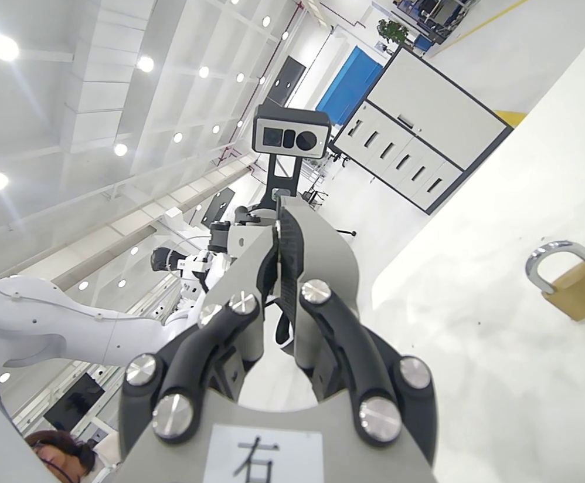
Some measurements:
Question: Can you tell me whether point 264,68 or the white table at 478,412 is closer to the camera?
Answer: white table at 478,412

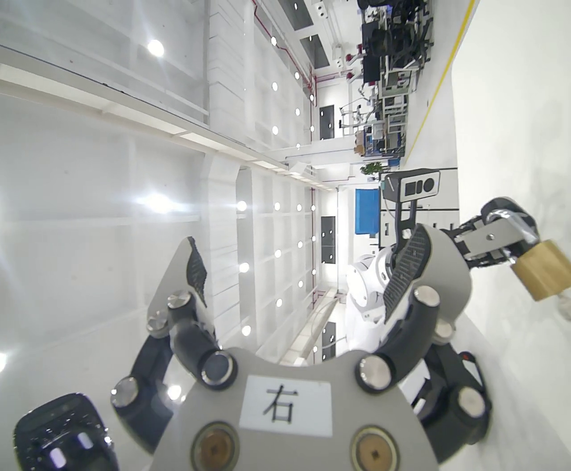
Question: Can you tell me whether point 113,320 or point 500,255 is closer to the camera?
Answer: point 500,255

